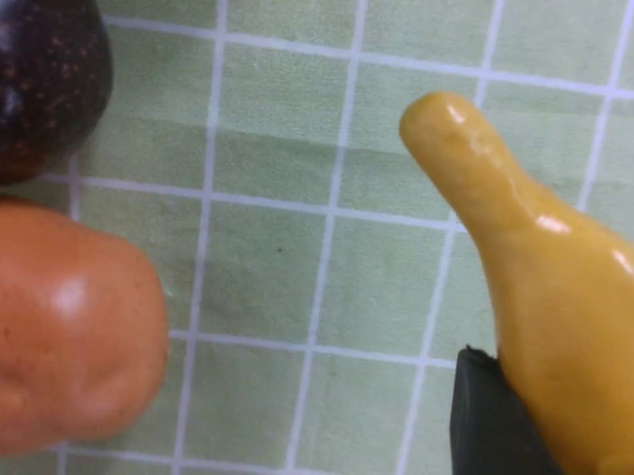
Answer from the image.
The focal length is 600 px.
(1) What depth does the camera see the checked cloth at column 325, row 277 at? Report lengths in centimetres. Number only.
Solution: 19.9
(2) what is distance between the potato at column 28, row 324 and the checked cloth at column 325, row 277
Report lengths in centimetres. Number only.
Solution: 9.0
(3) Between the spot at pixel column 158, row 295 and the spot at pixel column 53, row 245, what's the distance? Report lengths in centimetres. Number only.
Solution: 3.2
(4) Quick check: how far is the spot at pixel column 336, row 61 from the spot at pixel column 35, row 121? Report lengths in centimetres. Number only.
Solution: 8.7
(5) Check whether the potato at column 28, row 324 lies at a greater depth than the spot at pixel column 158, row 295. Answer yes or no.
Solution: no
